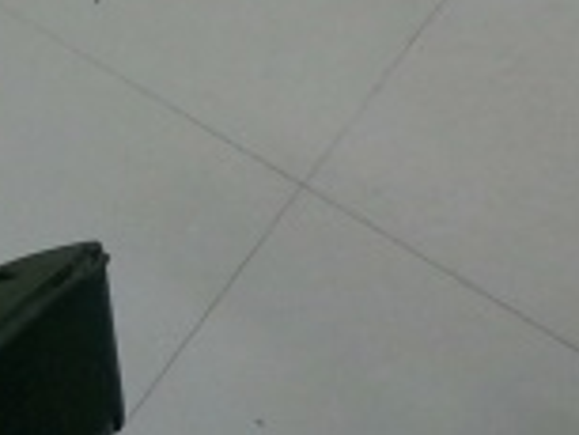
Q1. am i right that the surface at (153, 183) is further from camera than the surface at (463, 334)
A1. yes

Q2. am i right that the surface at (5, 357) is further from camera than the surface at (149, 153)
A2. no

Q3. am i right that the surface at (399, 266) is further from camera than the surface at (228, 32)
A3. no

